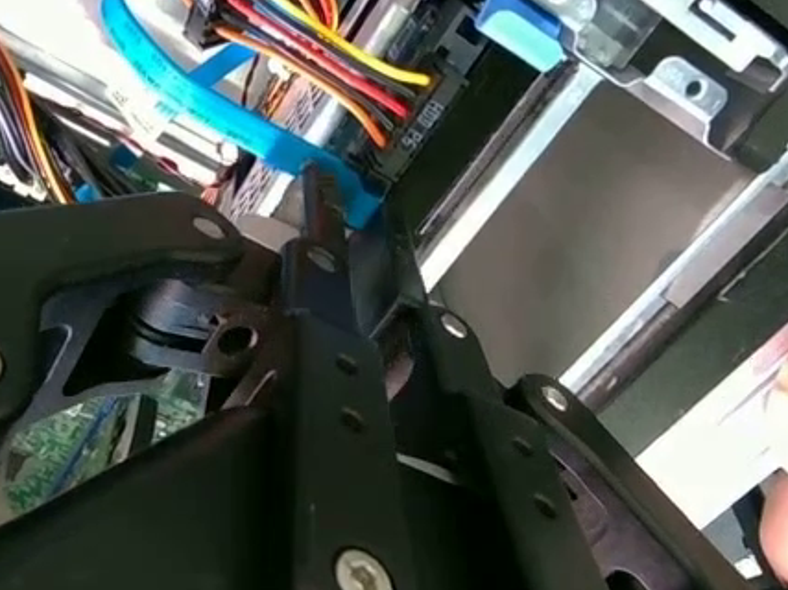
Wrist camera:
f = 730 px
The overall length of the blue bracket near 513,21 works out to 2cm.
